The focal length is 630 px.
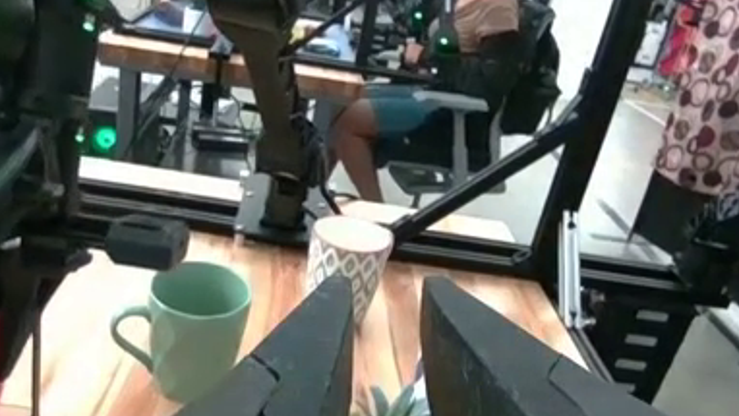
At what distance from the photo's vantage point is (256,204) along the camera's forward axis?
878 mm

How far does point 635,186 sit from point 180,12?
258.7cm

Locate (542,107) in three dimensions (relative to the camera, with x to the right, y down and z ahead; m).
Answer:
(0.623, -0.365, 2.297)

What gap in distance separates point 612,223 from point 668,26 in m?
2.04

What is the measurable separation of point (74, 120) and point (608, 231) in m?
3.32

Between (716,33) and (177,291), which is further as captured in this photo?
(716,33)

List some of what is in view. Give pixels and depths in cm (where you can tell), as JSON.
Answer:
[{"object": "teal mug", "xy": [194, 326], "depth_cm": 50.0}, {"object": "seated person", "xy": [467, 31], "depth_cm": 215.4}, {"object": "patterned mug", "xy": [349, 264]}]

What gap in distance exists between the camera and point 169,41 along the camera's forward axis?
182.5 cm

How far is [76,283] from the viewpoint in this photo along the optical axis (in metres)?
0.66

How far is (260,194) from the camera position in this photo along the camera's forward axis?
0.90m

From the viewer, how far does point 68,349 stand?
0.57 meters

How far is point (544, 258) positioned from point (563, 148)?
0.15m

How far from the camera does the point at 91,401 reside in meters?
0.52

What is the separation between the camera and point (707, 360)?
2422mm

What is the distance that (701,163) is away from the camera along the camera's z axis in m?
2.79

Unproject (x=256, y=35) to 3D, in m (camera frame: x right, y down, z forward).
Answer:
(-0.105, -0.160, 0.573)

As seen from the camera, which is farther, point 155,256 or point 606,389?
point 155,256

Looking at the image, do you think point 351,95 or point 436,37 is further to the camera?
point 436,37
